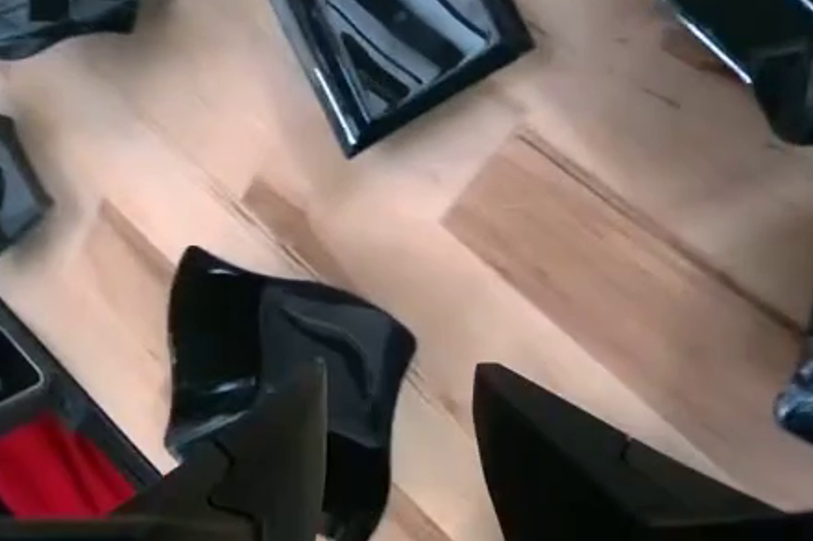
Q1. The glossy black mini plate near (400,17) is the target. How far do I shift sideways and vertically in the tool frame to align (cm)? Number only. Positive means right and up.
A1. 0.4, 6.7

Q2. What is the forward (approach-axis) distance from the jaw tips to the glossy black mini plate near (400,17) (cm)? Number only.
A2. 9.7

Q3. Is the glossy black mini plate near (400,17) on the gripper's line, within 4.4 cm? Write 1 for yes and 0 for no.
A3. 0

